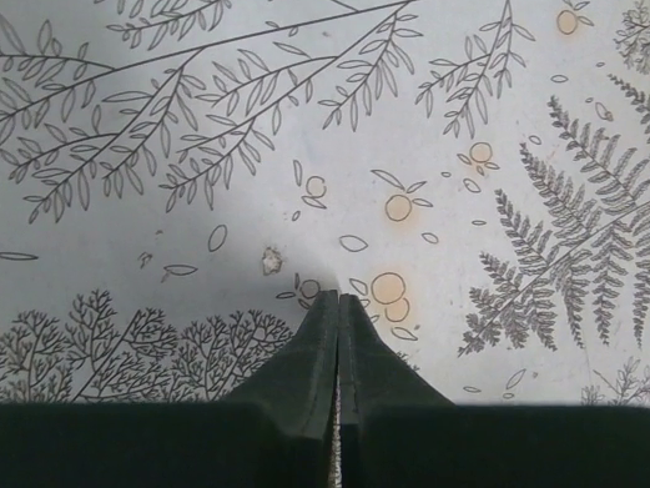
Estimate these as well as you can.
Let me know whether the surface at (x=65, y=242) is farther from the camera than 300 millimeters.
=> No.
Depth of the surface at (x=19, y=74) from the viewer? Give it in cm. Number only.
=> 12.2
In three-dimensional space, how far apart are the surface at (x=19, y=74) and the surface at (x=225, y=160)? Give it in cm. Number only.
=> 4.9
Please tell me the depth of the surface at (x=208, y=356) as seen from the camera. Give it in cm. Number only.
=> 14.3
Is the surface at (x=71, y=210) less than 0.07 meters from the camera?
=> No.
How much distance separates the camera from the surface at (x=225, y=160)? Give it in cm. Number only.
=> 14.0
